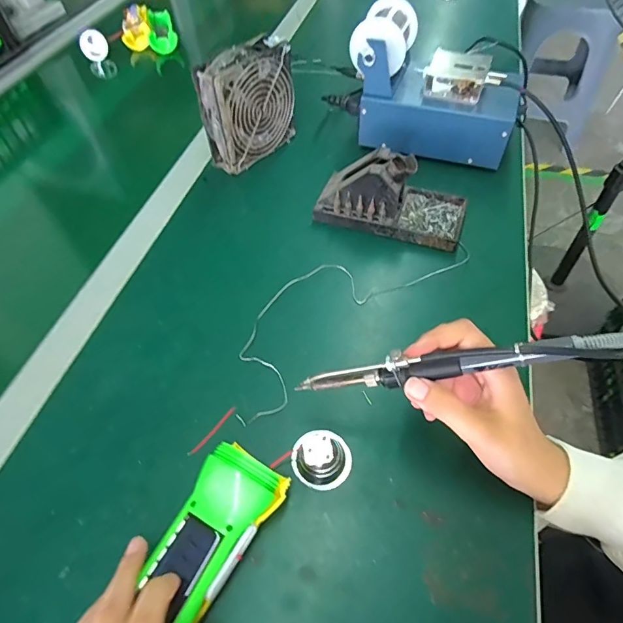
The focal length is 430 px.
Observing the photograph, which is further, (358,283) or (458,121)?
(458,121)

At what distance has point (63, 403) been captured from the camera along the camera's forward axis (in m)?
0.366

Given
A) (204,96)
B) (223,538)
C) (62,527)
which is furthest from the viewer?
(204,96)

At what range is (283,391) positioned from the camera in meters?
0.366

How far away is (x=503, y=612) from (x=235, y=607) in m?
0.171

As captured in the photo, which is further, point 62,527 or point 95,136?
point 95,136

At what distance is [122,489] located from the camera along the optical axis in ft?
1.056

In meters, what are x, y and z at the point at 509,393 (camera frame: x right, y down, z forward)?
(0.127, 0.053, 0.275)

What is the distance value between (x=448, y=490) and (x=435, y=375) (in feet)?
0.326

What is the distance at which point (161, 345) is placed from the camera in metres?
0.396

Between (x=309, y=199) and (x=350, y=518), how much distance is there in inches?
14.15

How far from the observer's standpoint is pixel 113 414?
0.358 meters

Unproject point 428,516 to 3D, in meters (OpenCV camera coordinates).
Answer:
(0.083, 0.146, 0.306)

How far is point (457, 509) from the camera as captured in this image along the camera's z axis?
1.012 feet

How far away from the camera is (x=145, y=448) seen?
0.339 metres

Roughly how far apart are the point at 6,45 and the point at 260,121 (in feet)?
2.055

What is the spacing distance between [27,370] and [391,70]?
19.60 inches

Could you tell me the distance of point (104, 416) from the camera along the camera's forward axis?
14.06 inches

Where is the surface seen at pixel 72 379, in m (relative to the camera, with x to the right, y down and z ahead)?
(-0.211, 0.060, 0.377)

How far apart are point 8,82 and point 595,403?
1.497 meters

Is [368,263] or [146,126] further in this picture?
[146,126]

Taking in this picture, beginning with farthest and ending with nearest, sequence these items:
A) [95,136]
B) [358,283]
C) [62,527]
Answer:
[95,136] → [358,283] → [62,527]

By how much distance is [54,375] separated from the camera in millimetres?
396
